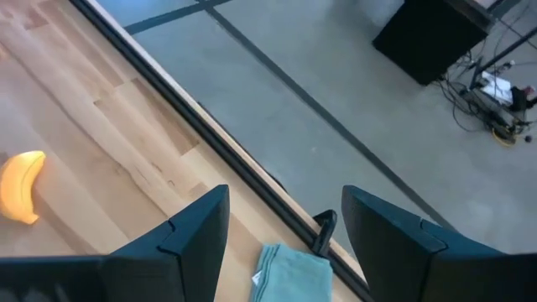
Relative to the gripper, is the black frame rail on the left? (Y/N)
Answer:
Y
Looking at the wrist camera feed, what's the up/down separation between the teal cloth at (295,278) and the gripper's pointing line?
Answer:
0.268 meters down.
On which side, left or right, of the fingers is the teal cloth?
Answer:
The answer is right.
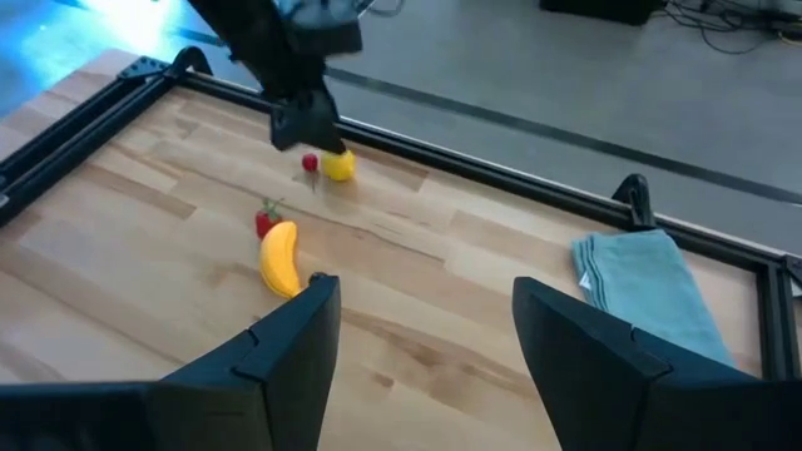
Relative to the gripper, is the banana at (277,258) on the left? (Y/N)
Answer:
Y
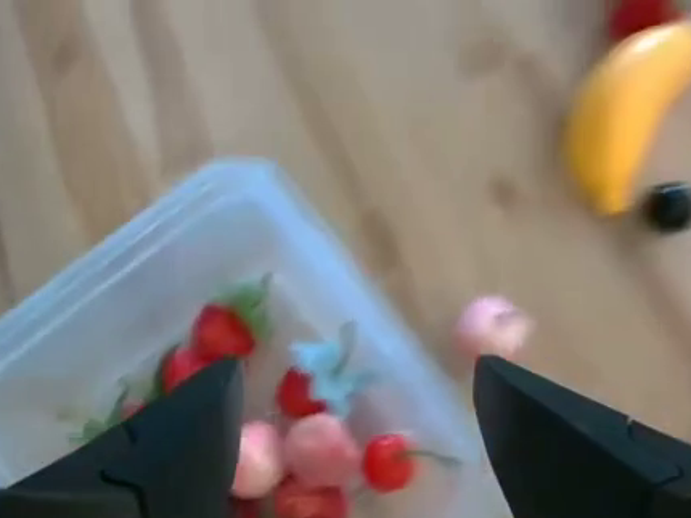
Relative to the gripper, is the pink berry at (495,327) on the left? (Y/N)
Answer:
N
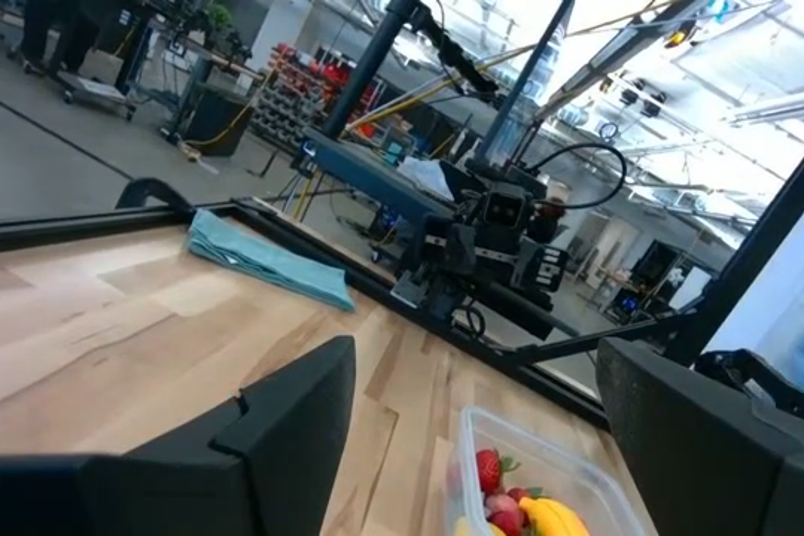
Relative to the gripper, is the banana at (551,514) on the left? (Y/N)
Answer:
N
